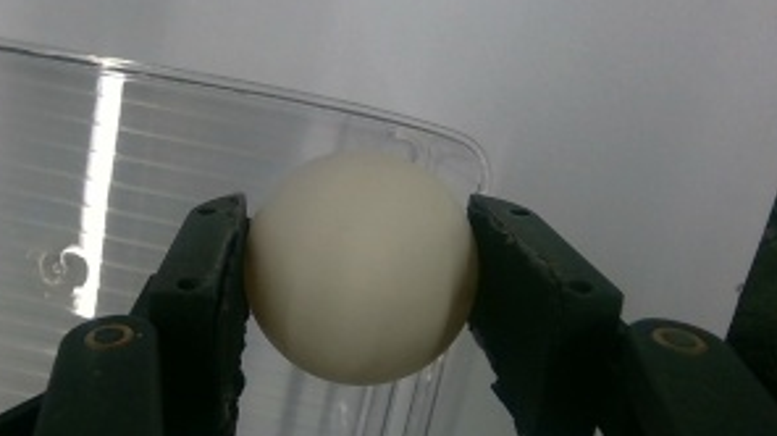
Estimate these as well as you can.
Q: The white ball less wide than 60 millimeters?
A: Yep
